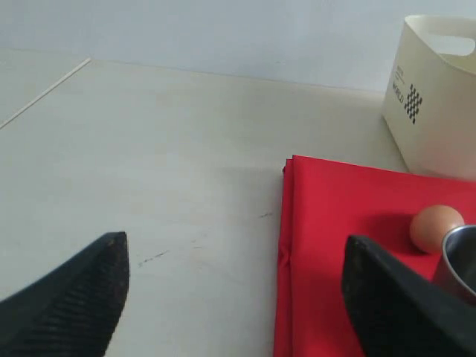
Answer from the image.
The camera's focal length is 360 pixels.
Is the cream bin @ (439, 97) to the gripper's left or to its right?
Answer: right
how far till the fingertips are even with the cream bin @ (439, 97)
Give it in centimeters. Just the number.
Answer: 28.6
Is the egg @ (436, 227) at a distance of less than 10 centimeters from the tips of the gripper fingers?
Answer: No
